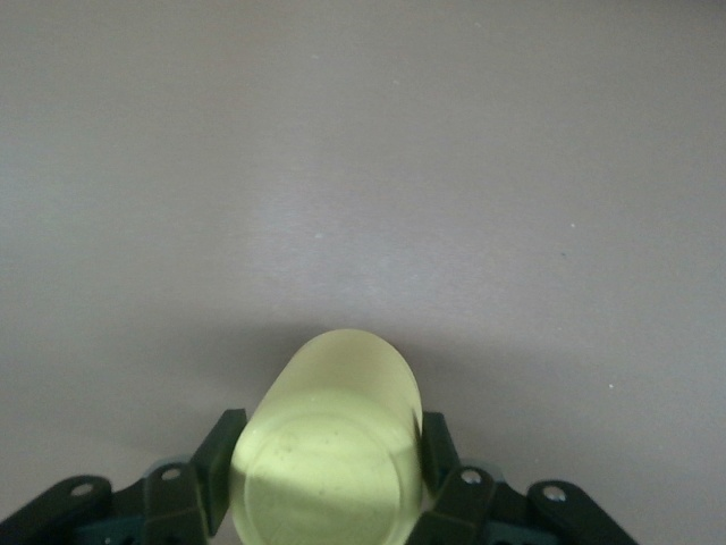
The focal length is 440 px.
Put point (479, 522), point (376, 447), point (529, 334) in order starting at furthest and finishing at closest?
point (529, 334)
point (376, 447)
point (479, 522)

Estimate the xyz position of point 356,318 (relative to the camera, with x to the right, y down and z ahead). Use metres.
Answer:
(-0.005, 0.023, 0.226)

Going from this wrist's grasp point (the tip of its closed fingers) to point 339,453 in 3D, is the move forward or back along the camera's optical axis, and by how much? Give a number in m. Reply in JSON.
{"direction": "back", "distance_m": 0.043}

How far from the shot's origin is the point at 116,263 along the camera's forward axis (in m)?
0.232

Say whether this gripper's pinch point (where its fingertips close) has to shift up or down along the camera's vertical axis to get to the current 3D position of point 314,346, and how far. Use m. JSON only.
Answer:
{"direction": "up", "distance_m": 0.026}

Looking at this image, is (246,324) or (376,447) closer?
(376,447)

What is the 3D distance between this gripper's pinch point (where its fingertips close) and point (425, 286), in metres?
0.093

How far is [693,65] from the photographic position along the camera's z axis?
23.4 centimetres

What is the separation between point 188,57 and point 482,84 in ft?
0.533

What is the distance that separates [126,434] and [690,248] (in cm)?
30.7

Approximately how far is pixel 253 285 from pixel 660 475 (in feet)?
0.741

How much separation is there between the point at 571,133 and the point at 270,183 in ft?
0.532

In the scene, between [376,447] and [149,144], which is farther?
[149,144]

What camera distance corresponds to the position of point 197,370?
22.6cm

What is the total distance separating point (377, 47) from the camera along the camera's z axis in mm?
239

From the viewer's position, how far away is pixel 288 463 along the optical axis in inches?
4.78

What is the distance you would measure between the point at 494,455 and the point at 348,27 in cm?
24.0

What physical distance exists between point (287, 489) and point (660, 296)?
0.207 meters

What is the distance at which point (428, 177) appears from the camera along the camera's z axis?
23.2cm

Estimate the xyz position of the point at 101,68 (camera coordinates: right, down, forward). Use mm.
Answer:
(-148, -115, 243)

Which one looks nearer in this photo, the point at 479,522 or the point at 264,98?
the point at 479,522

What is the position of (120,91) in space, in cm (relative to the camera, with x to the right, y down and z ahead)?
(-13.6, -10.1, 24.1)

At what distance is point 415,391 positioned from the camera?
0.641 ft

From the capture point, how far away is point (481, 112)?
234mm

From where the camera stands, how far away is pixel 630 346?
221 millimetres

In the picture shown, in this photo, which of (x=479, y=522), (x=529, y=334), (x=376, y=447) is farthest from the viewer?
(x=529, y=334)

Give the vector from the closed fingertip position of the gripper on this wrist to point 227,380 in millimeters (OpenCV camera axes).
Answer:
(-60, -5, 62)
